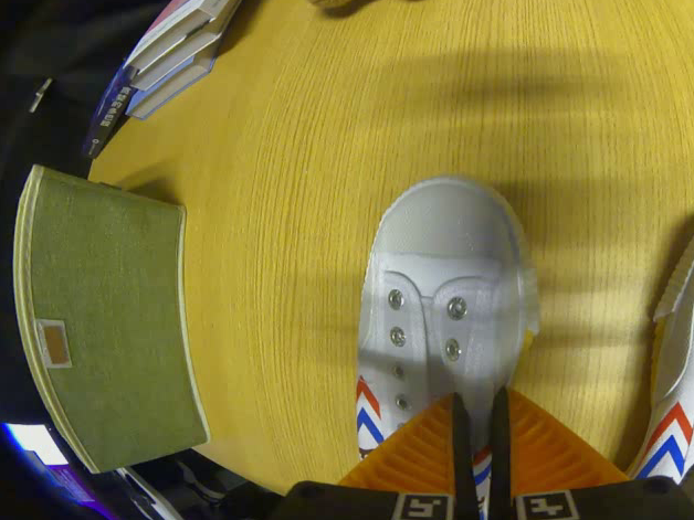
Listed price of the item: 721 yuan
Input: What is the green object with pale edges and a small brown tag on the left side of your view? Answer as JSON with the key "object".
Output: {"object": "fabric storage box"}
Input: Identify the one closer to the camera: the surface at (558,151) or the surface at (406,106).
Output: the surface at (558,151)
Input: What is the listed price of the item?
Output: 721 yuan
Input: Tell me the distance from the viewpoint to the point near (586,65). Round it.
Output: 16 cm
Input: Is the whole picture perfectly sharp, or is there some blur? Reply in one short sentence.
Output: There is some blur, such as along the edge of the middle shoe.
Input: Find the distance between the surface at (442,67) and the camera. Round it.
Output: 21 cm
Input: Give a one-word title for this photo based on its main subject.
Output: Sneakers
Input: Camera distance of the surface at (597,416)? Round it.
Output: 15 cm
